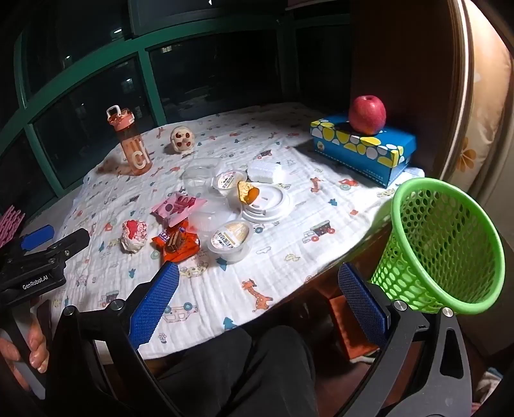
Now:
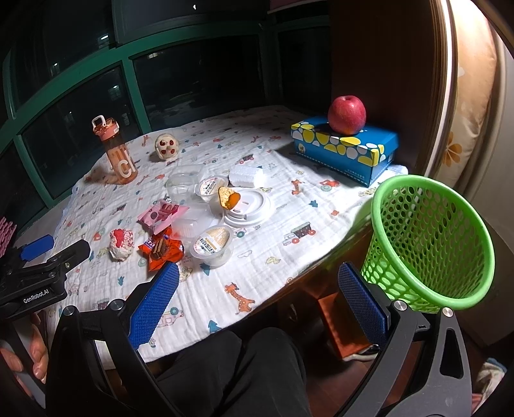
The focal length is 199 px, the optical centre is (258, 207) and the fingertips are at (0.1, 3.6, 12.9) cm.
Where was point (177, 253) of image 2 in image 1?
[193, 247]
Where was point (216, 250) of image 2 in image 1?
[235, 245]
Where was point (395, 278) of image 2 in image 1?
[411, 280]
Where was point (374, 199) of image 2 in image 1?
[394, 201]
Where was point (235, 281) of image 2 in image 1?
[253, 278]
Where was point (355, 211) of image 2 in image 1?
[374, 211]
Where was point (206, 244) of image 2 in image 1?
[224, 239]
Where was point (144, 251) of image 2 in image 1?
[158, 243]
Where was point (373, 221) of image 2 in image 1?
[393, 222]
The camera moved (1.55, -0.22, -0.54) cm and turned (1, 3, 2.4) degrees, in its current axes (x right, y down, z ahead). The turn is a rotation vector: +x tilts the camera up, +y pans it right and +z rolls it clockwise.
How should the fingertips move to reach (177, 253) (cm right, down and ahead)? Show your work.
Same point in image 1: (193, 247)
Lens distortion: small
Without the rotation = (193, 247) rotated by (-1, -3, -2.4) degrees = (183, 254)
Shift in x = 183 − 177 = 6 px, too small to triangulate
Depth ≈ 28.2 cm
Right of the camera ≈ -12.6 cm
Down from the camera ≈ 7.1 cm
From the fingertips = (right, down, depth) − fingertips = (-12.6, 7.1, 28.2) − (0.1, 3.6, 12.9) = (-12.7, 3.5, 15.3) cm
If I closed now, would that point be between the fingertips? no
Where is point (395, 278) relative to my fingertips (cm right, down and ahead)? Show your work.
Same point in image 1: (411, 280)
Lens distortion: too large to triangulate
Depth ≈ 20.6 cm
Right of the camera ≈ 18.2 cm
Down from the camera ≈ 9.5 cm
From the fingertips = (right, down, depth) − fingertips = (18.2, 9.5, 20.6) − (0.1, 3.6, 12.9) = (18.1, 5.9, 7.7) cm
If I closed now, would that point be between the fingertips? no
